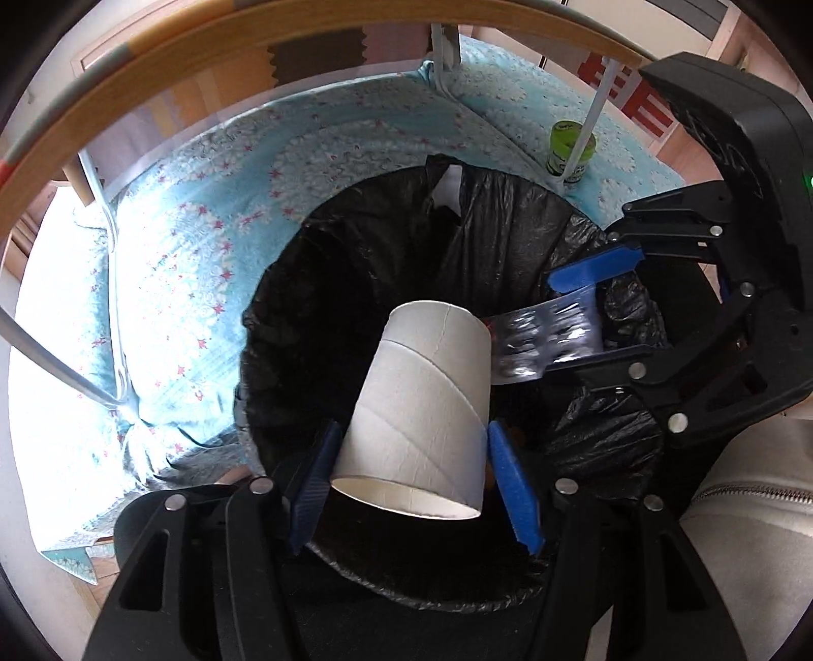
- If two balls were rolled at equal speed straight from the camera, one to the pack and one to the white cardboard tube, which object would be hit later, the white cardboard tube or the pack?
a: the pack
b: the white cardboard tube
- a
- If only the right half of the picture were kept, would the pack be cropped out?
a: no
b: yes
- a
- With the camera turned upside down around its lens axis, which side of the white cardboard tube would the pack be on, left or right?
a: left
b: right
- a
